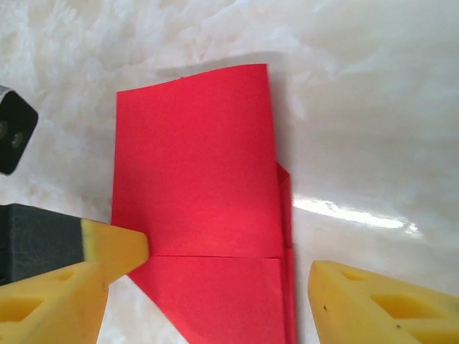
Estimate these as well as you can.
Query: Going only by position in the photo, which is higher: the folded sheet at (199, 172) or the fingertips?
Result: the folded sheet at (199, 172)
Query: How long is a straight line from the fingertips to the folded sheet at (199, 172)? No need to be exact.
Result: 0.08 metres
